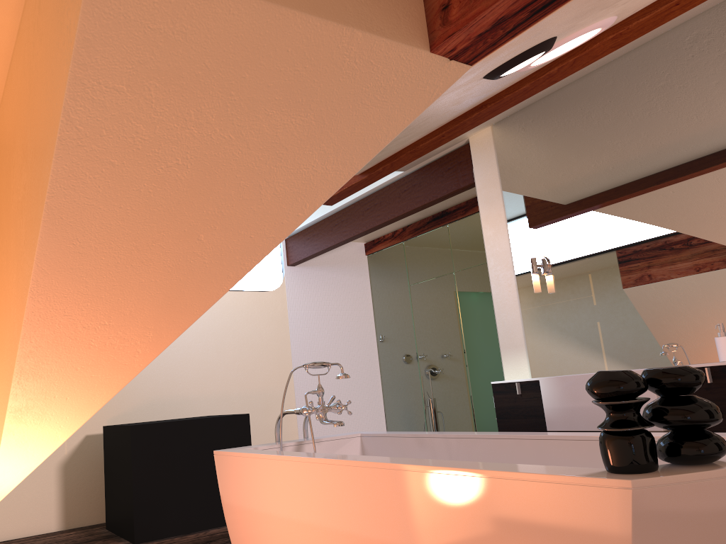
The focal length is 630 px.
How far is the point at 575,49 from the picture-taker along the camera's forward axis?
7.90ft

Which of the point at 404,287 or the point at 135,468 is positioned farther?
the point at 404,287

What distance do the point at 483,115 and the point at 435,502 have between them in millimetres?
1852

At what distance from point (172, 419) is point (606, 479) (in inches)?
171

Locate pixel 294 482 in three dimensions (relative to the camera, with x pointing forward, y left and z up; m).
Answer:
(2.25, 0.24, -0.66)

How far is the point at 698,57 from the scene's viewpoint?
306 centimetres

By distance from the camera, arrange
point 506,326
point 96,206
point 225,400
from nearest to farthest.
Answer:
point 96,206 < point 506,326 < point 225,400

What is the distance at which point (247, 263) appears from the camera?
1.65 metres

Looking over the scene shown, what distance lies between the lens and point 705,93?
119 inches

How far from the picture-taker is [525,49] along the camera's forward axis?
1.76 meters

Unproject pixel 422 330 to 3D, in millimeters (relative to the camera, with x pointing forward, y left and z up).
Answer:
(6287, -600, -334)

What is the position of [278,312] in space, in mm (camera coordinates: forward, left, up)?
(6321, 845, -150)

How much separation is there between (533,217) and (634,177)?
2.21ft

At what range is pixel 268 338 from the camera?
6.20 metres

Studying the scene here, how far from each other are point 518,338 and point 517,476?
2.60 meters

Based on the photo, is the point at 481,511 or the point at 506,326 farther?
the point at 506,326

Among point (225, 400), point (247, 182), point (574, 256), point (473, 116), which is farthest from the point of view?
point (225, 400)

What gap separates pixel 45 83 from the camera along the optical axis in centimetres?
130

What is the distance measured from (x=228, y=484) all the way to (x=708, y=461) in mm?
2010

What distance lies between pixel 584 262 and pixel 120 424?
3613 mm

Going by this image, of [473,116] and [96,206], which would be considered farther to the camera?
[473,116]

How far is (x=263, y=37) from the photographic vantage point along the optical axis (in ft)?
3.86

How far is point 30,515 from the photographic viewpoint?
4807mm
